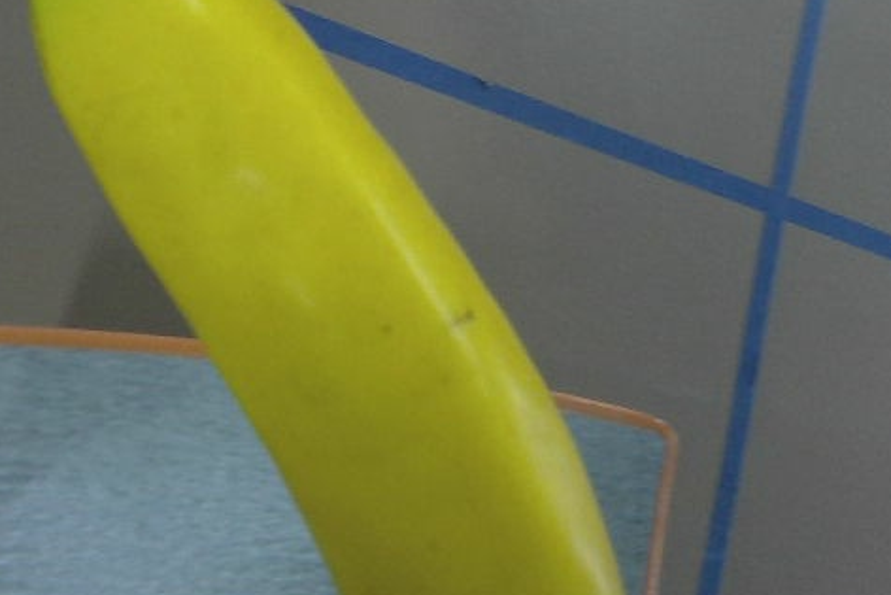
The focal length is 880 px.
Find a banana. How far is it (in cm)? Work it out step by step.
Pixel: (395, 401)
Edges: (198, 334), (428, 204)
Size in the image = √((428 - 198)² + (334 - 204)²) = 264 px
Actual size ≈ 3.7 cm
Depth = focal length × actual size / size in the image = 880 × 3.7 / 264 = 12.3 cm
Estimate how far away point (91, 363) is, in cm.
19.8
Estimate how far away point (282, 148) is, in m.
0.117
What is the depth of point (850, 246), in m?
0.355
